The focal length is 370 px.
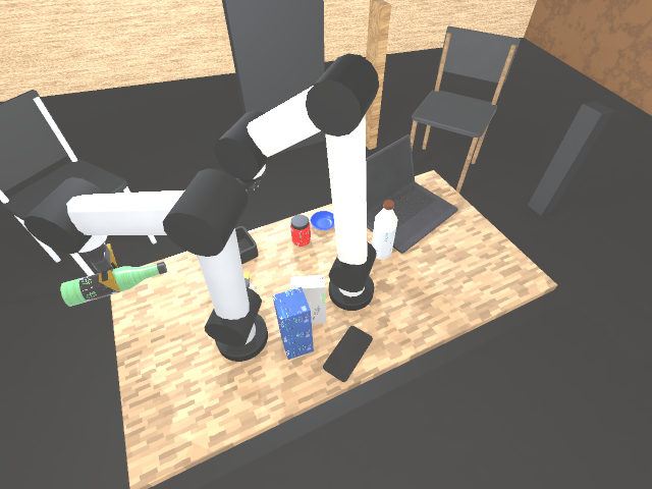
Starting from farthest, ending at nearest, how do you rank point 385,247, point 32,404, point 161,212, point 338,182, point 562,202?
point 562,202 > point 32,404 > point 385,247 > point 338,182 > point 161,212

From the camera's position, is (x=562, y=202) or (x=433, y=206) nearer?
(x=433, y=206)

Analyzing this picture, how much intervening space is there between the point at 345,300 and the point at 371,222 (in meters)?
0.35

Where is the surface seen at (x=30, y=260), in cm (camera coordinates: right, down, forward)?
(-172.6, 9.2, 215.7)

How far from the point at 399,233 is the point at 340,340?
44.6 cm

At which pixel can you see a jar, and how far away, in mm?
(301, 230), 1183 mm

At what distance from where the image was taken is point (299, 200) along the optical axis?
2479 mm

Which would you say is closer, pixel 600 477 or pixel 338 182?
pixel 338 182

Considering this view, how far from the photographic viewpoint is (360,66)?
644 millimetres

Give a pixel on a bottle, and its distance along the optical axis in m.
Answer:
[97, 290], 0.895 m

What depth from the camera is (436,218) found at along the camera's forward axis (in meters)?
1.31

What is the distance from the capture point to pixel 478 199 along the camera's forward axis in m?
2.47

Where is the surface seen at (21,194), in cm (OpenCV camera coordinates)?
(-151.6, -25.1, 184.3)

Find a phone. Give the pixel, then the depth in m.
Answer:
(347, 354), 0.981 m

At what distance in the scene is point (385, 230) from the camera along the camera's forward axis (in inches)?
43.32

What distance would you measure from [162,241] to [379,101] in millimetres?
1712

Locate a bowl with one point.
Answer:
[322,220]

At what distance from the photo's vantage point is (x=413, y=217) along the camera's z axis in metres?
1.31

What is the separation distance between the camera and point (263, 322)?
3.333 ft

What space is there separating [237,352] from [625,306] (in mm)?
2019

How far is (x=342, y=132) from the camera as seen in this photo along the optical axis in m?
0.66
